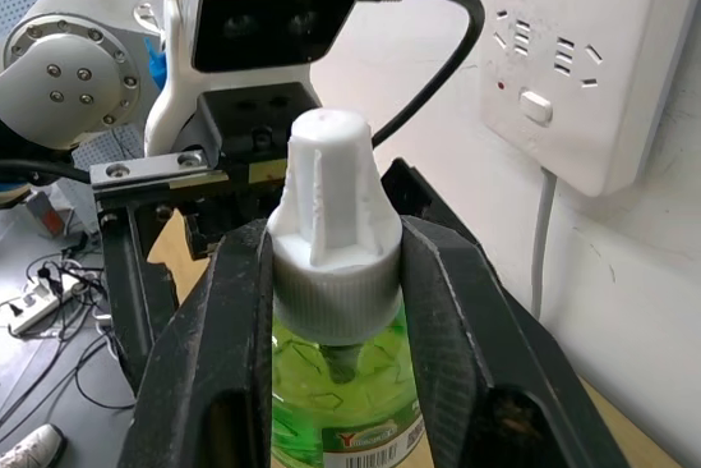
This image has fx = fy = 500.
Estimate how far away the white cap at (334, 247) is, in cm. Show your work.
Physical size ≈ 4.4 cm
Opposite edges: (334, 110), (334, 344)
Apparent size = 344 − 110 = 234 px
Distance = focal length × physical size ÷ apparent size = 500 × 4.4 ÷ 234 = 9.4 cm
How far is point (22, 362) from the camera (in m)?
1.324
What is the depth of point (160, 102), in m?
0.161
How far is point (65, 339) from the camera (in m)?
1.360
